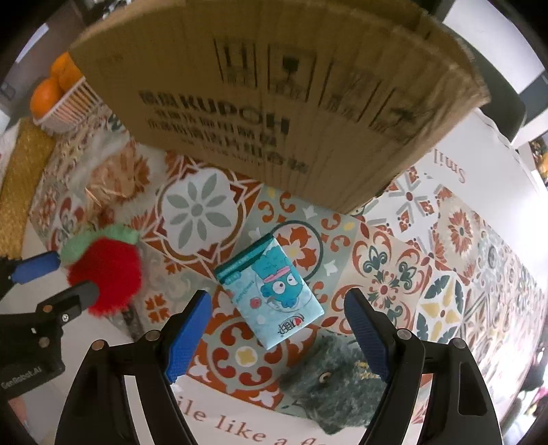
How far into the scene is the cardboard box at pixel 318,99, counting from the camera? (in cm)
6.6 cm.
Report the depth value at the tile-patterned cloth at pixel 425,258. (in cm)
17.5 cm.
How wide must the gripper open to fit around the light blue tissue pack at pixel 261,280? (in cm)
5.0 cm.
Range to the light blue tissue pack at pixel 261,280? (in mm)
143 mm.
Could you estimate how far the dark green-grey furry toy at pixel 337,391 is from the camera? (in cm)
12.9 cm.
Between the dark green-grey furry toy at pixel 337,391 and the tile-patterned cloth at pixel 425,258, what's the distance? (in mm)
150 mm.
